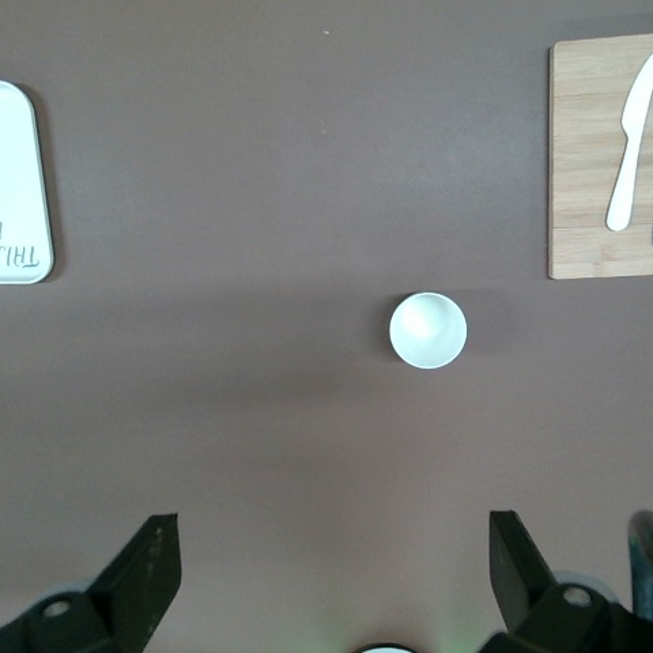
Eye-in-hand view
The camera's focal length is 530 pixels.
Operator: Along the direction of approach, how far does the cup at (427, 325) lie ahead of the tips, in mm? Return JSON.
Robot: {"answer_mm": 423}
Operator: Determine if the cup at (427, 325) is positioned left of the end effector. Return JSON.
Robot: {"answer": false}
